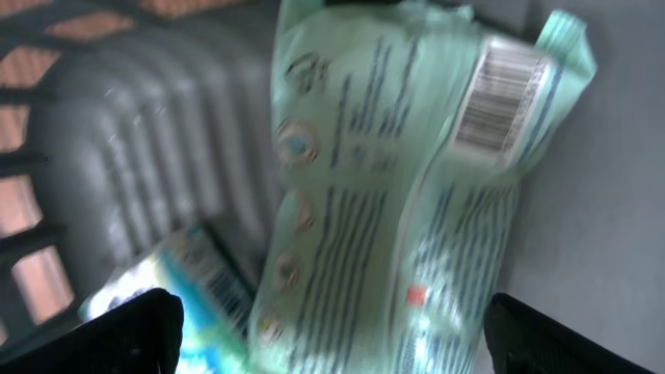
How far forward until the jaws are level with the packet seen at x=423, y=103 in mm? No need to be exact.
Answer: 11
how far up or down should you move the gripper, in its own frame, to line up on the packet seen at x=423, y=103 in mm? No need to be exact.
Answer: 55 up
To grab the packet seen at x=423, y=103, do I steer left or right?
Answer: right
